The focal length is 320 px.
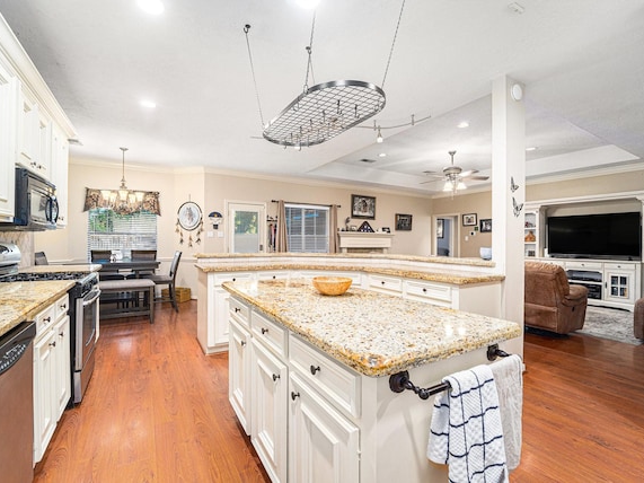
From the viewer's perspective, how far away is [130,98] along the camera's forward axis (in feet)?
10.2

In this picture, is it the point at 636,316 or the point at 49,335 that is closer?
the point at 49,335

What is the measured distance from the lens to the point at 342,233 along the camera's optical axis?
24.8 feet

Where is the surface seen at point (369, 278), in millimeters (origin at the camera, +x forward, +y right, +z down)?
(3677, 542, 426)

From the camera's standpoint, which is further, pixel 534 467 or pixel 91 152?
pixel 91 152

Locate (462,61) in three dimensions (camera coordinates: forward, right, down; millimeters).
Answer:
(2544, 1111, -1423)

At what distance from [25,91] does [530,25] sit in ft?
11.3

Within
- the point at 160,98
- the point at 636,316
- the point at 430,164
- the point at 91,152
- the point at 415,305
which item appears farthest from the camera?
the point at 430,164

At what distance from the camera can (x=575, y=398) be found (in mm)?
2446

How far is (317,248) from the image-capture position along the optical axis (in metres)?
7.52

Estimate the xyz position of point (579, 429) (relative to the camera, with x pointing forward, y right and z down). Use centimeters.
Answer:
(206, 162, 119)

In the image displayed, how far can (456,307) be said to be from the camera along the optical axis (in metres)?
2.66

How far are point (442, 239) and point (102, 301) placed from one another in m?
9.64

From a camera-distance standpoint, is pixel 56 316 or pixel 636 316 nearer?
pixel 56 316

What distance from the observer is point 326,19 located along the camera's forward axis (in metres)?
2.03

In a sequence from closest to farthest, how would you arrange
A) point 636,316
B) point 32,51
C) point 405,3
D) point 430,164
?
point 405,3 < point 32,51 < point 636,316 < point 430,164

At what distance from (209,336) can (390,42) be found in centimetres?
302

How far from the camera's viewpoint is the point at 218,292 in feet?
10.3

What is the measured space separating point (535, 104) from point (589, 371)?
280cm

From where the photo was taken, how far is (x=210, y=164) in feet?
19.1

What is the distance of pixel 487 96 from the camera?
3282 millimetres

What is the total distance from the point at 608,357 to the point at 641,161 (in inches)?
160

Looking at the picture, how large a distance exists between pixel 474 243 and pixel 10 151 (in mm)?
8612
